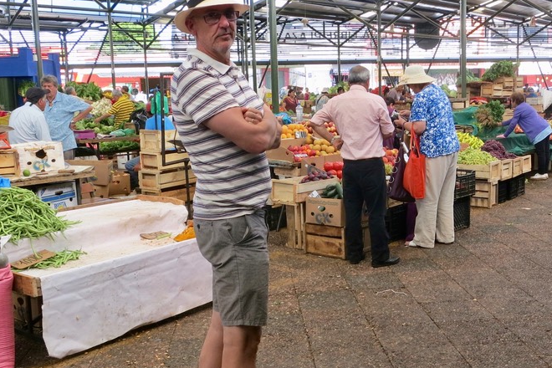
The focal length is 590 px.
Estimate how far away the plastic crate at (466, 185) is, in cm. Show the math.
Edge pixels: (462, 168), (462, 198)
Real size: about 34.7 cm
Size in pixels = 198 - 168 = 30 px
Distance from the camera = focal length * real size / size in pixels = 590 * 34.7 / 30 = 682.4 cm
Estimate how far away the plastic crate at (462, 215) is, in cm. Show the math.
Edge pixels: (462, 197), (462, 229)
Real size: about 38.3 cm
Size in pixels = 229 - 197 = 32 px
Distance from the camera = focal length * real size / size in pixels = 590 * 38.3 / 32 = 706.2 cm
